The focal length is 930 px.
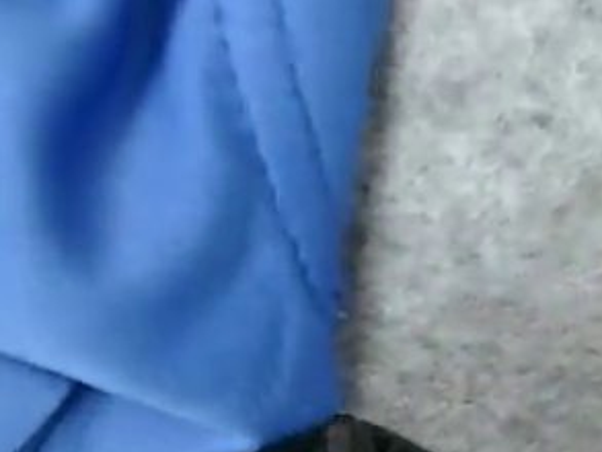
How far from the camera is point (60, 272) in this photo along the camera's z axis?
8.9 centimetres

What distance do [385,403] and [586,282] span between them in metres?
0.030

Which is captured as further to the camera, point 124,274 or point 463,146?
point 463,146

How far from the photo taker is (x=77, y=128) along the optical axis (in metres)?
0.090

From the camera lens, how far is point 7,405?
10.7 cm

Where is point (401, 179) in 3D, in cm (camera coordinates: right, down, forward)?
(1.2, -0.6, 11.4)

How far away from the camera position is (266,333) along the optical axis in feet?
0.322

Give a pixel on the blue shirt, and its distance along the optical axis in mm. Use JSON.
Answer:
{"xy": [64, 107], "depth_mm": 89}

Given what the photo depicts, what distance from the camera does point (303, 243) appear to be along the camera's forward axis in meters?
0.098

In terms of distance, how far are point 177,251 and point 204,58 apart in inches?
0.77

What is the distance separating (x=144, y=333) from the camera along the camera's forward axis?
93mm

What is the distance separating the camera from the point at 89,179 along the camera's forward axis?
90mm

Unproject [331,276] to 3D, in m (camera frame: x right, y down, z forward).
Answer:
(0.003, 0.005, 0.102)

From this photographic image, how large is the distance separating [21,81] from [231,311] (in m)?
0.029

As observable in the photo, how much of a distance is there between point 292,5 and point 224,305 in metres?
0.031

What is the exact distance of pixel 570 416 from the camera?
0.118 metres

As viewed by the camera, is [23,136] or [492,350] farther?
[492,350]
